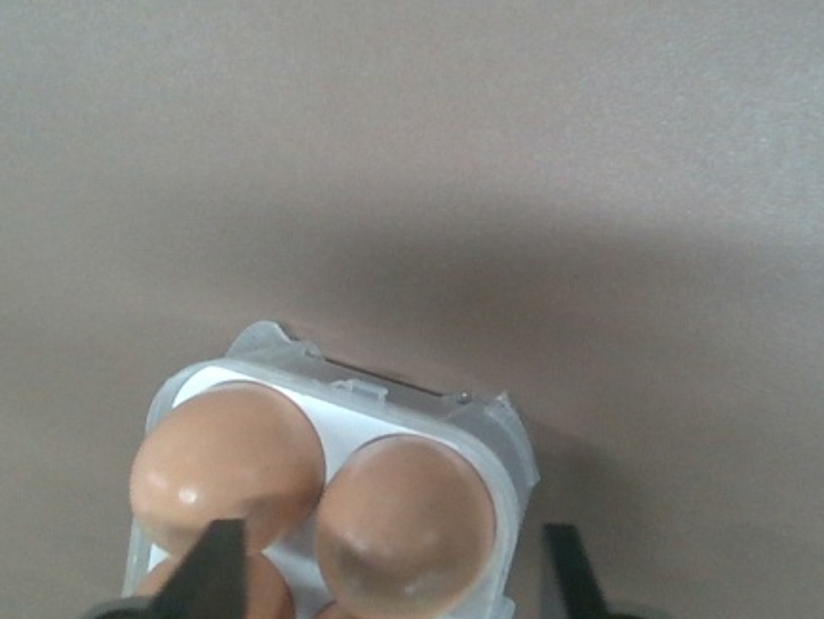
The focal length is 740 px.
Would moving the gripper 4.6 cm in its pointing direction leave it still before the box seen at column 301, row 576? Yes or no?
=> no
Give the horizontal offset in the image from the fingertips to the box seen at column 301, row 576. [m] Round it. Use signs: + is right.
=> -0.03
